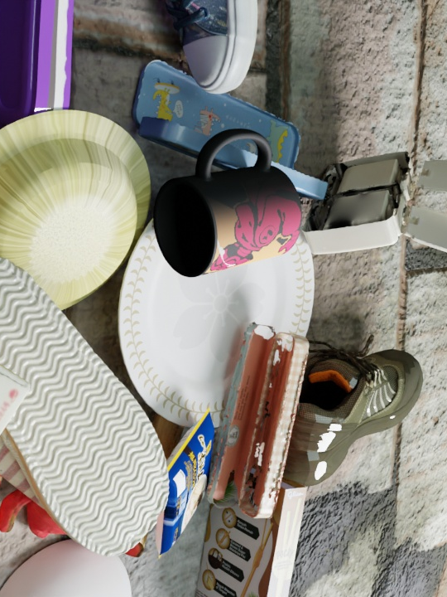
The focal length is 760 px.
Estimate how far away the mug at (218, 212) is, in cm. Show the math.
Opposite edges: (152, 211), (301, 211)
Physical size across the view ≈ 12.5 cm
Size in pixels = 301 - 152 = 149 px
Depth = focal length · physical size / size in pixels = 760 · 12.5 / 149 = 63.8 cm
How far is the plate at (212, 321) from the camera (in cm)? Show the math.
Opposite edges: (151, 224), (151, 409)
Physical size across the view ≈ 17.7 cm
Size in pixels = 409 - 224 = 185 px
Depth = focal length · physical size / size in pixels = 760 · 17.7 / 185 = 72.7 cm
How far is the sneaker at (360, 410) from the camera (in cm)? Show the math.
Opposite edges: (327, 343), (297, 486)
Physical size across the view ≈ 16.0 cm
Size in pixels = √((327 - 297)² + (486 - 343)²) = 146 px
Depth = focal length · physical size / size in pixels = 760 · 16.0 / 146 = 83.3 cm
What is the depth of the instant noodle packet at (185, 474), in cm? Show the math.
Opposite edges: (207, 410), (161, 555)
Physical size across the view ≈ 14.3 cm
Size in pixels = √((207 - 161)² + (555 - 410)²) = 152 px
Depth = focal length · physical size / size in pixels = 760 · 14.3 / 152 = 71.5 cm
